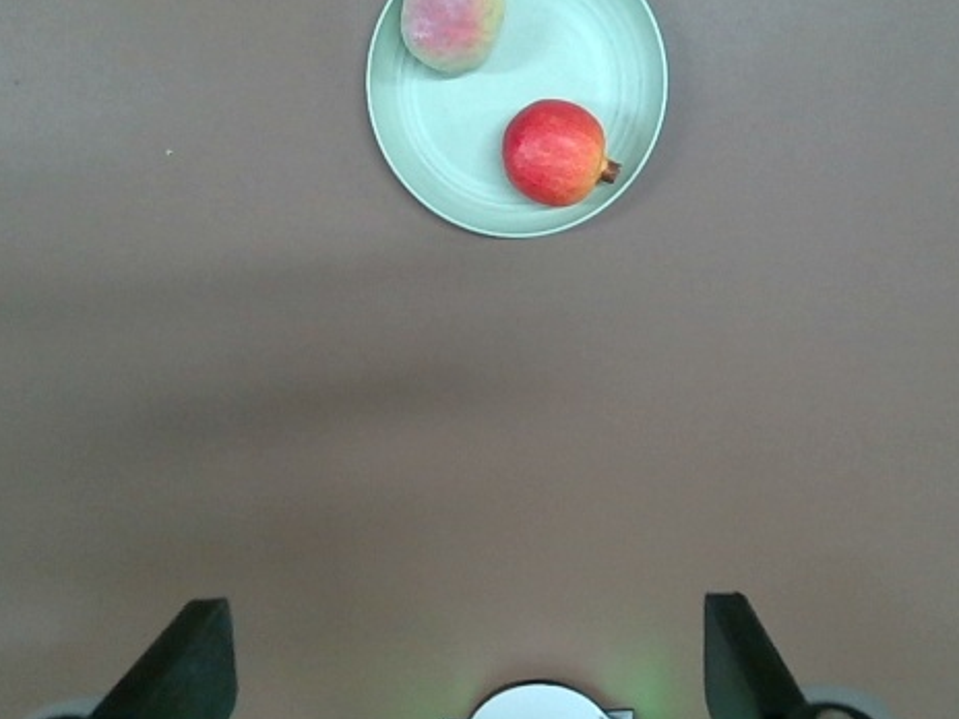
Input: If I'm setting the green plate at column 579, row 40 down, will it need less room than the fruit at column 554, row 160?
Output: no
Input: If the ratio of the length of the fruit at column 554, row 160 to the length of the green plate at column 579, row 40 were reported as less than 1, would that be an error?
Output: no
